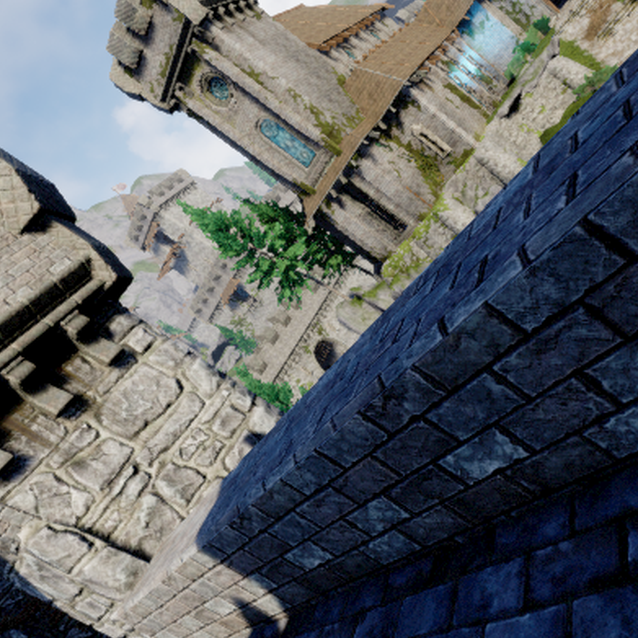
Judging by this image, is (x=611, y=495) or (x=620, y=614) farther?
(x=611, y=495)

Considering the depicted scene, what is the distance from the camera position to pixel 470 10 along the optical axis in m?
38.6

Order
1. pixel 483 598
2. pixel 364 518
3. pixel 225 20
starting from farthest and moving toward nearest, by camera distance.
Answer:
pixel 225 20 > pixel 364 518 > pixel 483 598

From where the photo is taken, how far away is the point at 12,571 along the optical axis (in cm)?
770

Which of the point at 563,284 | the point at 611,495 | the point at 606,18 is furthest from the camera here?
the point at 606,18

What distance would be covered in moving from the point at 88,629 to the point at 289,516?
1252 centimetres

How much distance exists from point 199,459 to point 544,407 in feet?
22.4

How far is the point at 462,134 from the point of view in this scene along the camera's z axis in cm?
3013

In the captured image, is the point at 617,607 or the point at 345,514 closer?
the point at 617,607

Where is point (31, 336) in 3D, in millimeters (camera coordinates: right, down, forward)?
(-3767, 221, 7656)

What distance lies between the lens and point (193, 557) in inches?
178

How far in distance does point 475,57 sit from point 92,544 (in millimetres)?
42951

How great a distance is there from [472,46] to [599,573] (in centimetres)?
4600

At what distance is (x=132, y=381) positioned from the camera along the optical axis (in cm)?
835

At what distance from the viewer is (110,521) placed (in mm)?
7198

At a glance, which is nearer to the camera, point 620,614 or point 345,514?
point 620,614

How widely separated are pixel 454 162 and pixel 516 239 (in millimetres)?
32001

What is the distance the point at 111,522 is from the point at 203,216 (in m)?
30.6

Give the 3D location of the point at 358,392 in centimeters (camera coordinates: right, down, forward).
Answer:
(21, 36, 257)

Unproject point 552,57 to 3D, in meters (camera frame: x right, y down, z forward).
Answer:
(15.07, -16.82, 31.28)

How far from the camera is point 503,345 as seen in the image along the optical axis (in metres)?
1.92

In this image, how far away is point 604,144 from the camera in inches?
62.9

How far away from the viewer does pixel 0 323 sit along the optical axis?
7467 millimetres
